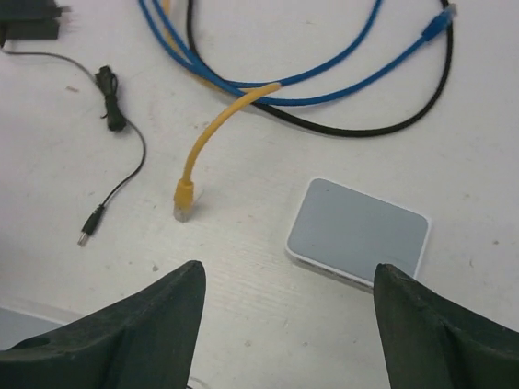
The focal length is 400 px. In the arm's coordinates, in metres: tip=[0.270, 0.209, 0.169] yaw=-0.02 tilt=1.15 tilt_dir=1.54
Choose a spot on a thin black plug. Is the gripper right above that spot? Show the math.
Thin black plug: pixel (91, 224)
Where the gripper would land: (284, 303)
Offset right in the picture ~ -0.156 m
Offset up in the picture ~ 0.061 m
Picture right, in the arm's axes = (cos(yaw), sin(yaw)) = (cos(-0.02), sin(-0.02)) = (1.000, -0.020)
Picture up, in the arm's axes = (-sin(yaw), cos(yaw)) = (0.020, 1.000)
Move = offset right * picture right + offset up * picture up = -0.156 * (1.000, -0.020) + 0.061 * (0.020, 1.000) = (-0.155, 0.064) m
Target = tip + move = (0.270, 0.209) + (-0.155, 0.064) = (0.115, 0.273) m
Length of the move = sqrt((-0.155)**2 + 0.064**2) = 0.168 m
Lined up (within 0.02 m)? 0.168 >= 0.02, so no
